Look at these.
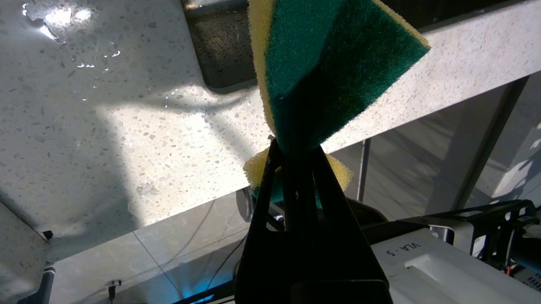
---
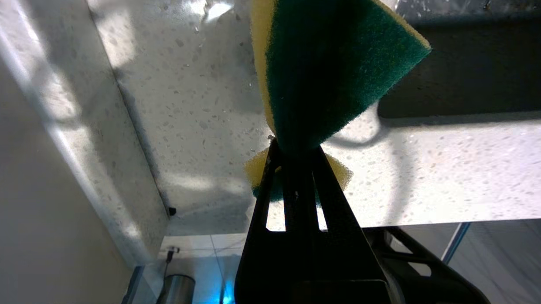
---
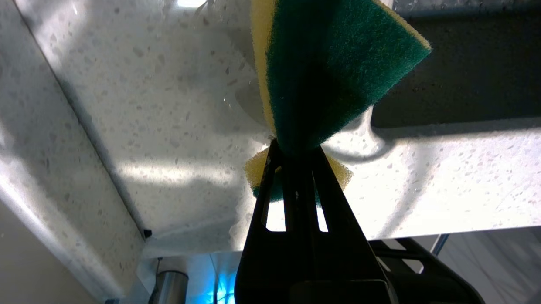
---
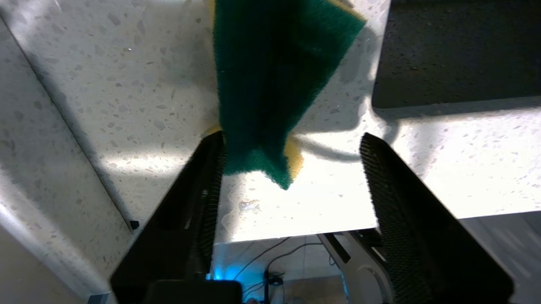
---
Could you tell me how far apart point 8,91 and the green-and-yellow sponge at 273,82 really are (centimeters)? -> 10.4
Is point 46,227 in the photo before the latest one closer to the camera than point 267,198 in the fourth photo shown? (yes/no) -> yes
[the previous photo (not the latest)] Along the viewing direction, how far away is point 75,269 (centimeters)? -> 15.0
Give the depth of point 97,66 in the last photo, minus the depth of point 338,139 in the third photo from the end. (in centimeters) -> -6.6
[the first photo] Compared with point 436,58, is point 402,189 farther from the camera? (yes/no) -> yes
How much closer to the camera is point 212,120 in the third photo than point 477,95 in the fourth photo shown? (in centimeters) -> 2.7
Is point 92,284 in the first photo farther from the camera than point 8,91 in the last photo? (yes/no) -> yes
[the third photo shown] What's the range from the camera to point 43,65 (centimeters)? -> 12.5
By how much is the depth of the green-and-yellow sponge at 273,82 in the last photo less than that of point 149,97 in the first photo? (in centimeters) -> 6.6
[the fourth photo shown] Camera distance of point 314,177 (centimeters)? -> 17.8
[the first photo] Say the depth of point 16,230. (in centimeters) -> 19.2
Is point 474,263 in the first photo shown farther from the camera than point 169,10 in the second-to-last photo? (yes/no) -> yes
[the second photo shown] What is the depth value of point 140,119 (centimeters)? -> 17.8
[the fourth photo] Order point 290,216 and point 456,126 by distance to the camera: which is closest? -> point 456,126
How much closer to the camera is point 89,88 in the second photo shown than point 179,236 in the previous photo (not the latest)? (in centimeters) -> 6.8
